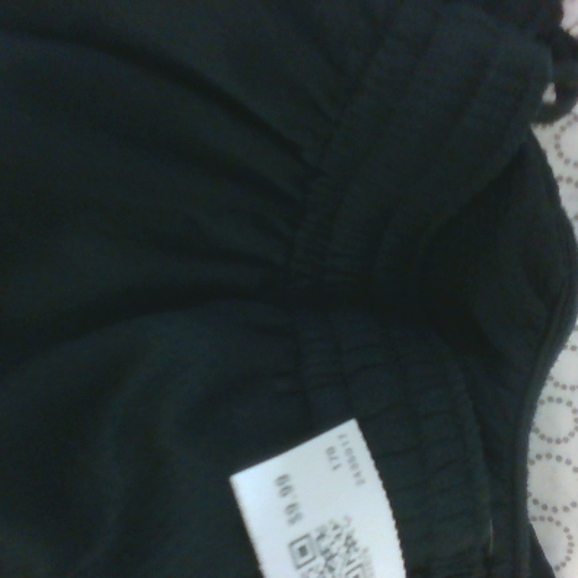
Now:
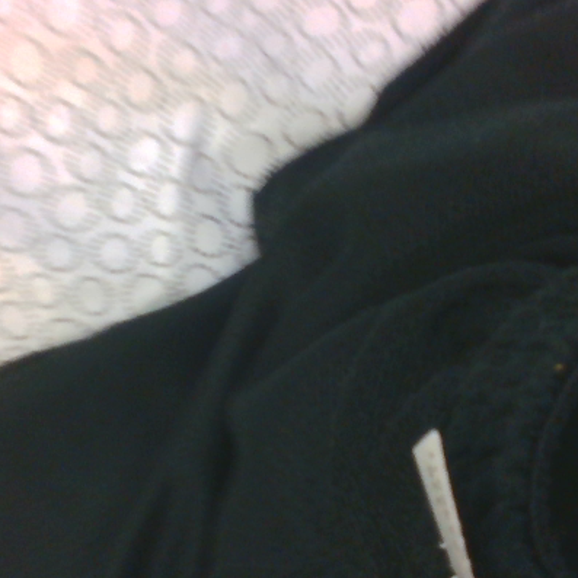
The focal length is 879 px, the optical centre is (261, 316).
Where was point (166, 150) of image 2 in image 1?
out of view
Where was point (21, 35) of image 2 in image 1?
out of view
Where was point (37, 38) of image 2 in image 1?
out of view
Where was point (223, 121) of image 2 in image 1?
out of view
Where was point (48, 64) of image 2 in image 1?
out of view
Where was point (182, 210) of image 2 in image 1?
out of view
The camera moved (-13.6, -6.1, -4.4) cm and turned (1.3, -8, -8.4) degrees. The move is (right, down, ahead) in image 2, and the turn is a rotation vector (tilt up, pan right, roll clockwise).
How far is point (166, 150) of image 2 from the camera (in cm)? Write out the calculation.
Same point in image 1: out of view, so can't triangulate
Depth ≈ 35.2 cm
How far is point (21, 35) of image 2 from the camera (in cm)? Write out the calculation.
Same point in image 1: out of view, so can't triangulate
Depth ≈ 35.3 cm
